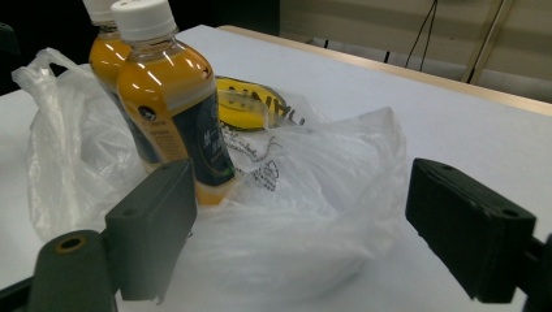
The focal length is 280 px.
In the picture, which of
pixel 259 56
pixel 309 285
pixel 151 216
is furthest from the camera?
pixel 259 56

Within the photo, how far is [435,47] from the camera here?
4.481 ft

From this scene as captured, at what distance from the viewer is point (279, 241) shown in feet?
0.673

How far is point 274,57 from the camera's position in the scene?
47.7 centimetres

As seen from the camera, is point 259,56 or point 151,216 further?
point 259,56

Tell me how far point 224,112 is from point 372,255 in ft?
0.675

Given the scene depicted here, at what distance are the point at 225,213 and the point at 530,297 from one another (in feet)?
0.620

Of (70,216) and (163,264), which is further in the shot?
(70,216)

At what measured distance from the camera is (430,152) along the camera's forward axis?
28.2 cm

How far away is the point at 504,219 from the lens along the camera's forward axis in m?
0.062

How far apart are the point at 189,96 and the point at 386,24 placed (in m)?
1.564

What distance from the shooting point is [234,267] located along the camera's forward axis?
0.660ft

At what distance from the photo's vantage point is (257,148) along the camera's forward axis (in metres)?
0.281

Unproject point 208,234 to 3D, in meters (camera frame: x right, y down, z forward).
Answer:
(-0.050, 0.060, 0.214)

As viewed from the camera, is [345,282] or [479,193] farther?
[345,282]

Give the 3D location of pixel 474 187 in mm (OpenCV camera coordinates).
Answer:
(53, 9, 76)

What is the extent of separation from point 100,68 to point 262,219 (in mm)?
159

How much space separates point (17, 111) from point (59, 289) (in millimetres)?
496

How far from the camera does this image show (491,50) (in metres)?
1.244

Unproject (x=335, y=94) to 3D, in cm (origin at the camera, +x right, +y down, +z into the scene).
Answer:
(8.0, -8.2, 37.9)

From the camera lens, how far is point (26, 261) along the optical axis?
0.223 metres

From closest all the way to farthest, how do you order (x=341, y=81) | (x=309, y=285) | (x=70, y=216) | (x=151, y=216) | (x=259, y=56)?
(x=151, y=216), (x=309, y=285), (x=70, y=216), (x=341, y=81), (x=259, y=56)

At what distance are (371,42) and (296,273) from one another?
1616 millimetres
